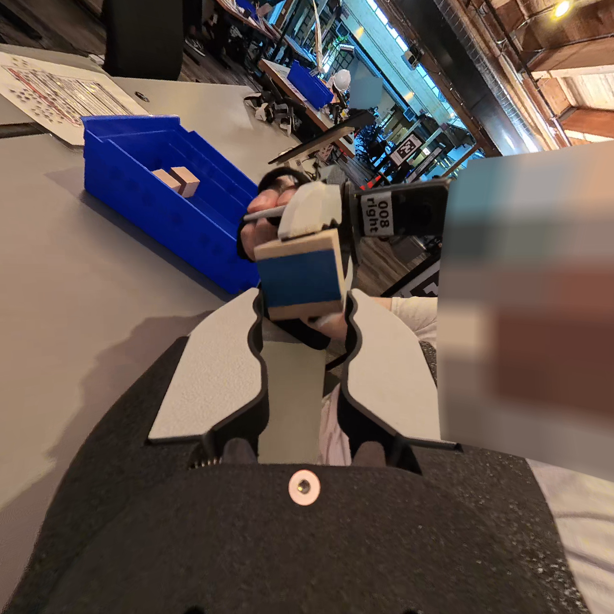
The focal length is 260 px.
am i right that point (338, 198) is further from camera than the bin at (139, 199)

No

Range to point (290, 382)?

It's roughly 16.8 inches from the lens.

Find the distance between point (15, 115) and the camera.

Maybe 14.7 inches.

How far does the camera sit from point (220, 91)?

45.1 inches.

